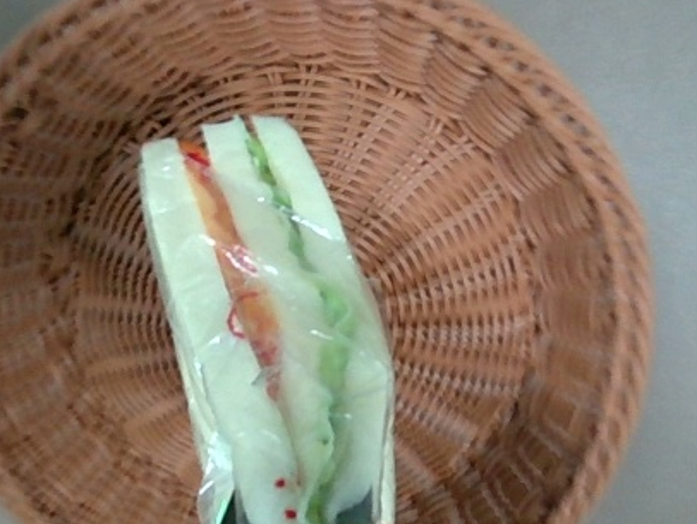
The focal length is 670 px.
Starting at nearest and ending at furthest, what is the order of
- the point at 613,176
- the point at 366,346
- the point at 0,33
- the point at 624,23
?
the point at 366,346
the point at 613,176
the point at 624,23
the point at 0,33

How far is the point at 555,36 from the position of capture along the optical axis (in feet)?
0.905

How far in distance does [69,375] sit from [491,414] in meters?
0.200

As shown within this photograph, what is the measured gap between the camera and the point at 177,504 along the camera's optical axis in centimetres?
32.6

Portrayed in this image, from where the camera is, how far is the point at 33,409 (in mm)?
307

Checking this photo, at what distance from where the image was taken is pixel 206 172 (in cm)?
20.7

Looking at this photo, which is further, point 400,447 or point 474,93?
point 400,447

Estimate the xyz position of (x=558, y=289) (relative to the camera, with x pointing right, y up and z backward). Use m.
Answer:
(0.088, -0.012, -0.275)

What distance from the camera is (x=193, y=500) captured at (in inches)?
12.89

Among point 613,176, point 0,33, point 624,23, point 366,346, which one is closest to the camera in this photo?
point 366,346

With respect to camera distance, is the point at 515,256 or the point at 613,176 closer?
the point at 613,176

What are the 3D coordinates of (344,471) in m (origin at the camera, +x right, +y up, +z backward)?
(-0.001, -0.048, -0.151)

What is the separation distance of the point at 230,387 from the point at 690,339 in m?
0.230

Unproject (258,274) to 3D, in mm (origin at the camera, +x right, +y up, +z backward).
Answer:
(-25, -3, -185)

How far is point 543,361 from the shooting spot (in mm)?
289

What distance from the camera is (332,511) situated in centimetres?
14.5

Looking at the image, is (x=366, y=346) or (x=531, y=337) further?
(x=531, y=337)

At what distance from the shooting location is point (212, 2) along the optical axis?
0.247 metres

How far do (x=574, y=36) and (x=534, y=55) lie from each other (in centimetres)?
5.9

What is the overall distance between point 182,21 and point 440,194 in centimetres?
12.2

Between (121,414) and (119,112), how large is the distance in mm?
144

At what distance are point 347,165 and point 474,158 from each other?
54mm

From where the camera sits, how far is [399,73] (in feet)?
0.885
